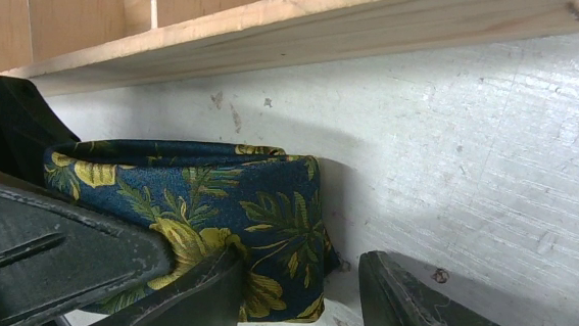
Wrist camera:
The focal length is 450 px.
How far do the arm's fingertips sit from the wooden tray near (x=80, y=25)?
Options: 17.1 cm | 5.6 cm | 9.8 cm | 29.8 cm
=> 17.1 cm
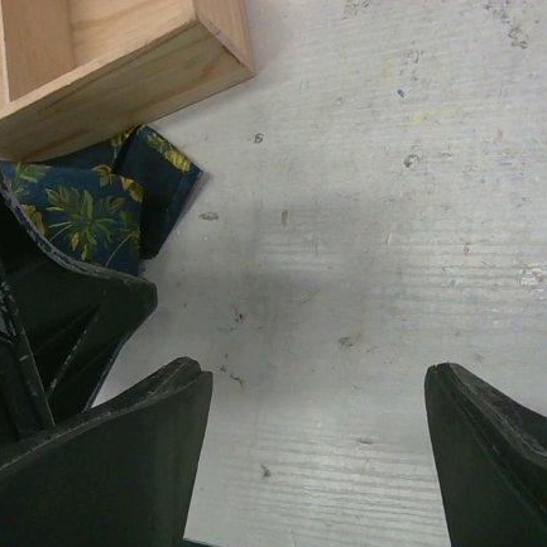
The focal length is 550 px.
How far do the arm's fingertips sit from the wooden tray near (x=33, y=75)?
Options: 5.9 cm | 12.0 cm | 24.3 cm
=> 24.3 cm
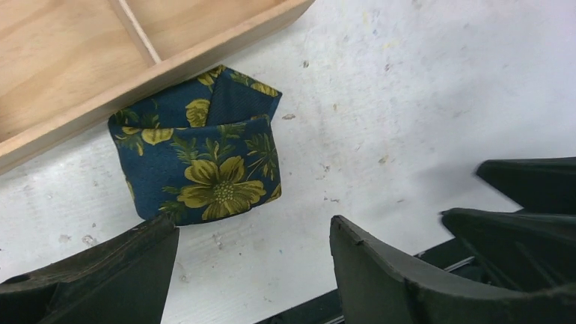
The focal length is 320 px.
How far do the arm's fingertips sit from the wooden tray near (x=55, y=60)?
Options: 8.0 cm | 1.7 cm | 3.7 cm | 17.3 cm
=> 17.3 cm
